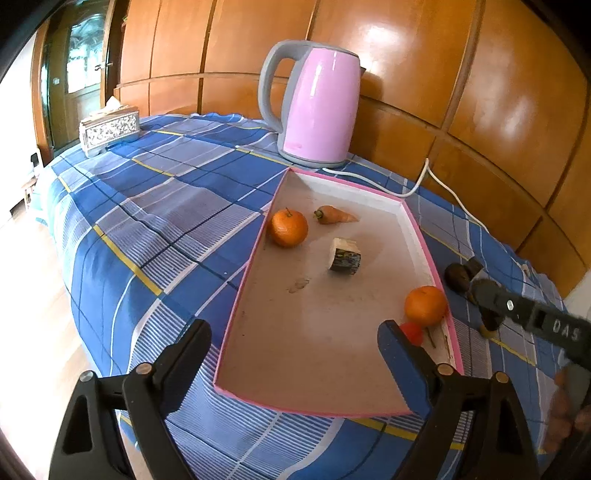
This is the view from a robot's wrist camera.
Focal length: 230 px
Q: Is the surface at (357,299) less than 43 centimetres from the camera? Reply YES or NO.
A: YES
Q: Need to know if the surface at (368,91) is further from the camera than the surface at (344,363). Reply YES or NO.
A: YES
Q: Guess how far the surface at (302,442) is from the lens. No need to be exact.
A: ~12 centimetres
